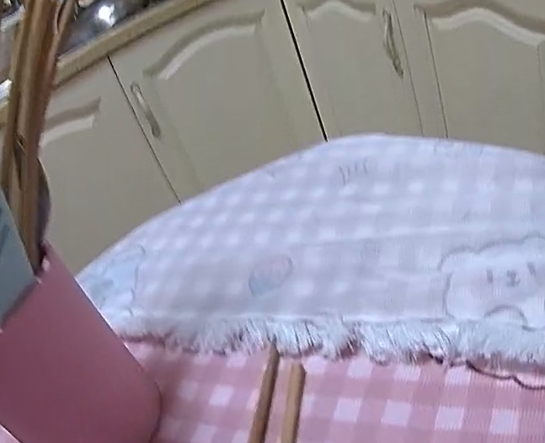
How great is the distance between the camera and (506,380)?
205mm

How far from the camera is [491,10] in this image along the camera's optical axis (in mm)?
712

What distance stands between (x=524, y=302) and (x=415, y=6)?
2.515 ft

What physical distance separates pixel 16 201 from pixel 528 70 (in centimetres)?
72.9

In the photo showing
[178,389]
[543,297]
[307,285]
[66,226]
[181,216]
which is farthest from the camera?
[66,226]

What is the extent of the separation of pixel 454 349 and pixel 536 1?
0.62 m

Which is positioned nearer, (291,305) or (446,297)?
(446,297)

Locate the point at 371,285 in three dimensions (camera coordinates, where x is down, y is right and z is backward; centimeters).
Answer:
(3.5, 5.4, -28.1)

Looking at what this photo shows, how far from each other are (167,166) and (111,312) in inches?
35.66

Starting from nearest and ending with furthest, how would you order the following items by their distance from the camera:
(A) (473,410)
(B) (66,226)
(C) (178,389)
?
(A) (473,410) < (C) (178,389) < (B) (66,226)

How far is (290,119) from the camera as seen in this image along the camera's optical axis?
1368mm

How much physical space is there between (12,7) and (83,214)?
73.2cm

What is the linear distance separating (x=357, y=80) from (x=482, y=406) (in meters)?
1.03

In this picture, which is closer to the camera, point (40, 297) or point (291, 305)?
point (40, 297)

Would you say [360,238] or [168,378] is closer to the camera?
[168,378]

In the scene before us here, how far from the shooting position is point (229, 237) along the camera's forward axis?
37.4 centimetres

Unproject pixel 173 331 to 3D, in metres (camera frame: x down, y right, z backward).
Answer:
(0.065, -0.062, -0.314)

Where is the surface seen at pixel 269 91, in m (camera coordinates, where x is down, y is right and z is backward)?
(-0.331, -0.019, -1.302)

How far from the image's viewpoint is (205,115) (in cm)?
124.2

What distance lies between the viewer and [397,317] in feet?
0.83

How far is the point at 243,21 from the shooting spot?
1.20 metres

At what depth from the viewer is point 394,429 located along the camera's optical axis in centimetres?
20.8

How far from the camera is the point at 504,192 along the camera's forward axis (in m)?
0.30
